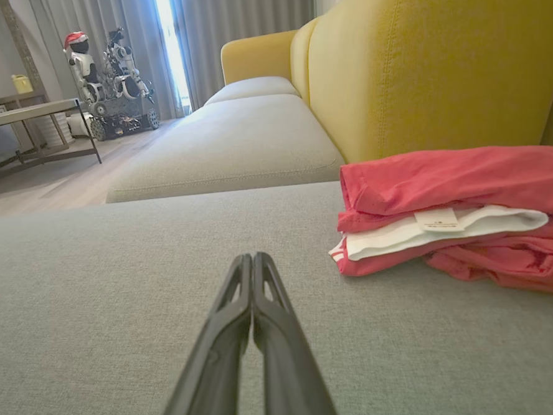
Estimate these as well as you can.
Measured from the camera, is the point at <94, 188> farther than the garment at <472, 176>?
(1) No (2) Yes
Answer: (2) Yes
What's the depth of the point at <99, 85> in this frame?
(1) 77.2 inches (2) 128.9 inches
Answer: (2) 128.9 inches
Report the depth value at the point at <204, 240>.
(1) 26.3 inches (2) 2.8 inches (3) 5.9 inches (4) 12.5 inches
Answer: (4) 12.5 inches
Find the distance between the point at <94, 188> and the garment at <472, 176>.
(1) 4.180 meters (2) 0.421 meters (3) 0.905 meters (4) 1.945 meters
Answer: (4) 1.945 meters
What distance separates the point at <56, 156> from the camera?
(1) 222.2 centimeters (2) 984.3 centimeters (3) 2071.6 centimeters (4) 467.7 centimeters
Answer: (1) 222.2 centimeters
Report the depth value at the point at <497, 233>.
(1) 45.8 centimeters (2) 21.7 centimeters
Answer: (2) 21.7 centimeters
